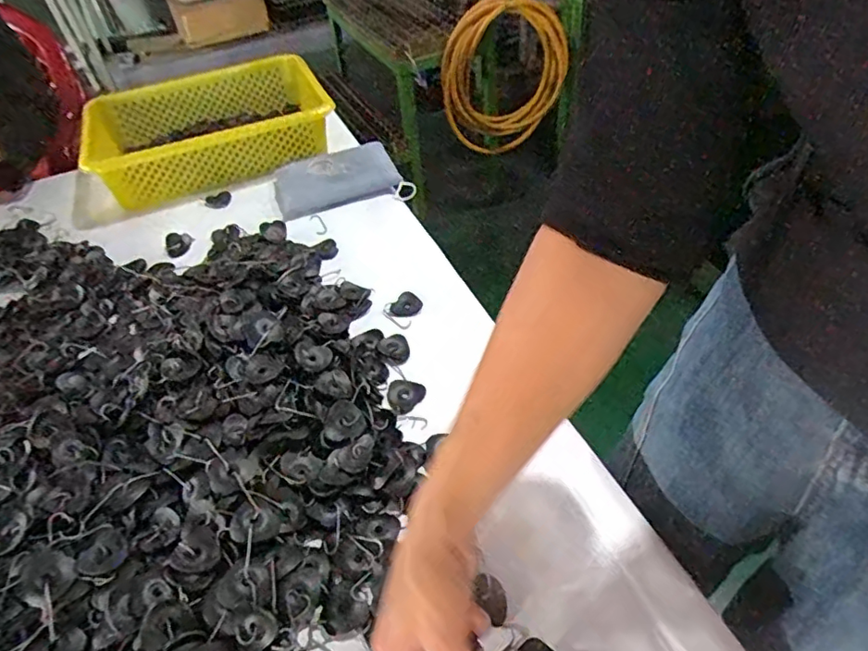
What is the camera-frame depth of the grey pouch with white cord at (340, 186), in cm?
81.9
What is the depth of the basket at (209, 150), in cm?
90.4
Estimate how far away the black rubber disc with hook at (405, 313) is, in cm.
64.7
